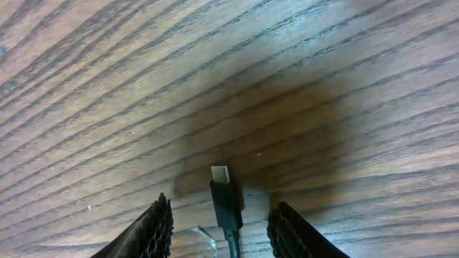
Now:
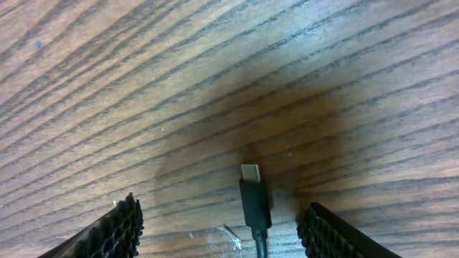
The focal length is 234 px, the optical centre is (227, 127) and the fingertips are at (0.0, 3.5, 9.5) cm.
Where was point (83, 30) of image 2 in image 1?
[48, 33]
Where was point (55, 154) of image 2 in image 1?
[27, 160]
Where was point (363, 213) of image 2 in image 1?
[332, 210]
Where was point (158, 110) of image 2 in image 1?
[128, 113]
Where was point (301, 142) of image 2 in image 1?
[269, 143]
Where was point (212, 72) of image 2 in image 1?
[179, 74]
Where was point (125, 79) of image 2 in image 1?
[94, 82]
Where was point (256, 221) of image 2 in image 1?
[228, 222]
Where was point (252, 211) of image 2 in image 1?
[223, 212]
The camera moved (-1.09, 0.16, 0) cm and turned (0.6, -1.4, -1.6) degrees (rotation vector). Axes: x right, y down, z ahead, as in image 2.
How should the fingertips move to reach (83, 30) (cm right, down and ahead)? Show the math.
Match in image 1: (48, 33)
Lens distortion: small
With the camera's turn undone = (48, 33) rotated by (-0.6, 1.4, 1.6) degrees = (60, 33)
Shift in x = 60 - 83 = -23 px
Pixels from centre = 60 - 227 = -167 px
Depth = (focal length · move right - pixels from centre · move ahead) / shift = (234 · (-1.09) - (-167) · 0) / (-23) = (-255.06 - 0) / (-23) = -255.06 / (-23) = 11.1 cm
Right of the camera = (x - centre x) · depth / focal length = (83 - 227) · 11.1 / 234 = -6.8 cm
Down from the camera = (y - centre y) · depth / focal length = (30 - 127) · 11.1 / 234 = -4.6 cm
From the fingertips = (right, down, depth) - fingertips = (-6.8, -4.6, 11.1) - (0.0, 3.5, 9.5) = (-6.8, -8.1, 1.6) cm
Between the fingers? no
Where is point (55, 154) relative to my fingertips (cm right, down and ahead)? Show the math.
Match in image 1: (27, 160)
Lens distortion: small
With the camera's turn undone = (27, 160) rotated by (-0.6, 1.4, 1.6) degrees = (36, 156)
Shift in x = 36 - 55 = -19 px
Pixels from centre = 36 - 227 = -191 px
Depth = (focal length · move right - pixels from centre · move ahead) / shift = (234 · (-1.09) - (-191) · 0) / (-19) = (-255.06 - 0) / (-19) = -255.06 / (-19) = 13.4 cm
Right of the camera ≈ -10.0 cm
Down from the camera ≈ 1.5 cm
From the fingertips = (right, down, depth) - fingertips = (-10.0, 1.5, 13.4) - (0.0, 3.5, 9.5) = (-10.0, -2.0, 3.9) cm
Between the fingers? no
